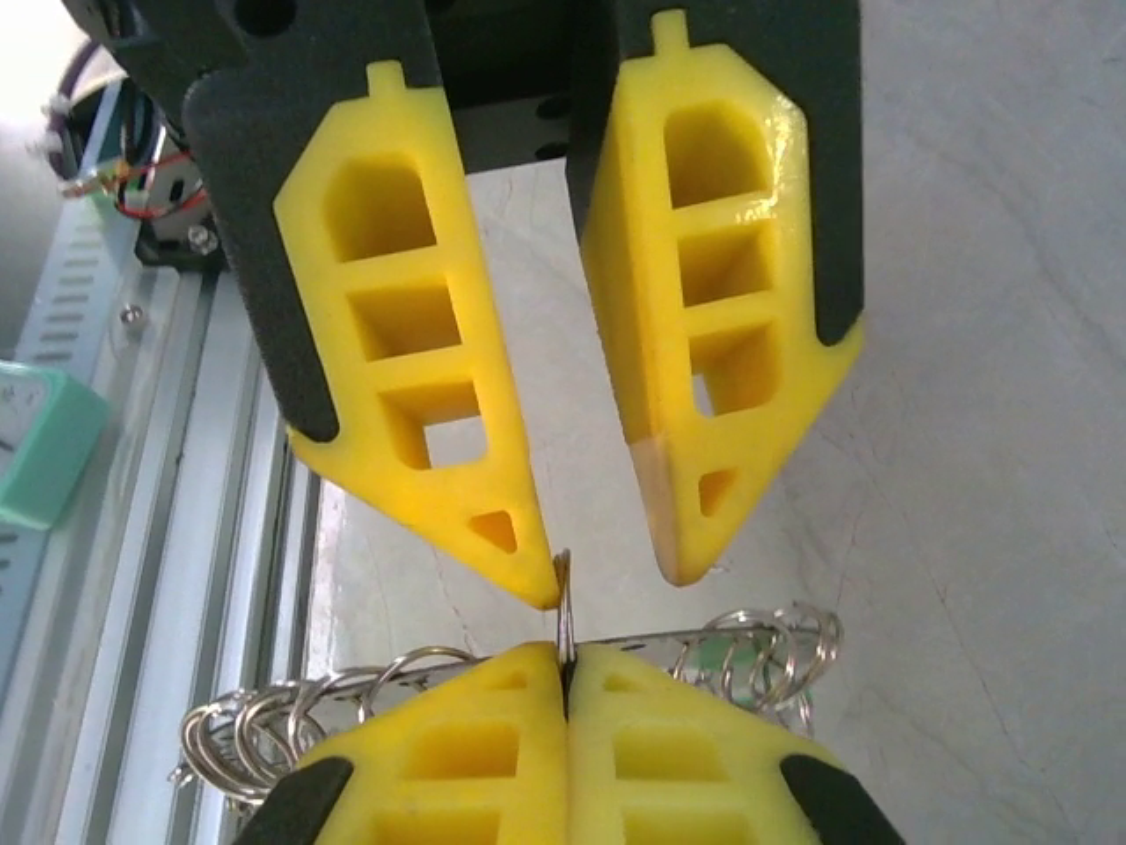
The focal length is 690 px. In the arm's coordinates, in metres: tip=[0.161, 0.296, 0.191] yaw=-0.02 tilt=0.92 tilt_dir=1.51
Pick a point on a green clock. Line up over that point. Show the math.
Green clock: pixel (53, 418)
Where the gripper would land: (541, 735)
Error right in the picture ≈ -0.196 m
Error up in the picture ≈ 0.117 m
Picture right, in the arm's axes = (cos(yaw), sin(yaw)) = (cos(-0.02), sin(-0.02)) = (1.000, -0.020)
Picture up, in the arm's axes = (-sin(yaw), cos(yaw)) = (0.020, 1.000)
Move = error right * picture right + error up * picture up = -0.196 * (1.000, -0.020) + 0.117 * (0.020, 1.000) = (-0.194, 0.121) m
Goal = tip + move = (0.161, 0.296) + (-0.194, 0.121) = (-0.033, 0.417) m
Length of the move = sqrt((-0.194)^2 + 0.121^2) = 0.229 m
Lined up before the move (within 0.02 m)? 0.229 >= 0.02, so no
